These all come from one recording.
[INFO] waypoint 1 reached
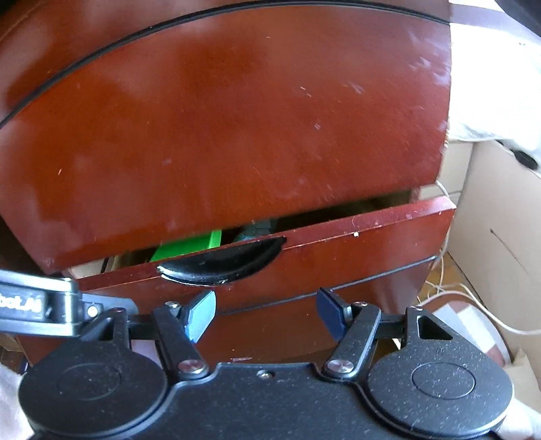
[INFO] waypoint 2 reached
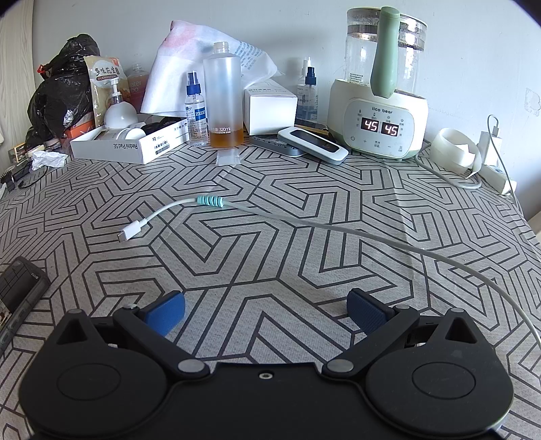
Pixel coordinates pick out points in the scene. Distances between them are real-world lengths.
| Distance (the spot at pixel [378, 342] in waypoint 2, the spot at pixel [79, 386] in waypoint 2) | 8.4 centimeters |
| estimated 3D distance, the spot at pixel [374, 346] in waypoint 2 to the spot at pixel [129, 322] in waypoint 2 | 7.7 centimeters |
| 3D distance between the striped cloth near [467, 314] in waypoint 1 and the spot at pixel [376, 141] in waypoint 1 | 60.8 centimeters |
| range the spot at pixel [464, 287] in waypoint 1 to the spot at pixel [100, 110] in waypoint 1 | 78.6 centimeters |
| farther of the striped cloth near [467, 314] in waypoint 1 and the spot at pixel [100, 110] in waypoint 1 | the striped cloth near [467, 314] in waypoint 1 |
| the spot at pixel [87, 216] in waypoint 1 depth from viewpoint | 13.1 centimeters |
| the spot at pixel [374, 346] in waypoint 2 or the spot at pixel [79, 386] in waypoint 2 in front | the spot at pixel [79, 386] in waypoint 2 |
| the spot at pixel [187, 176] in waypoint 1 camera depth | 13.0 centimeters |
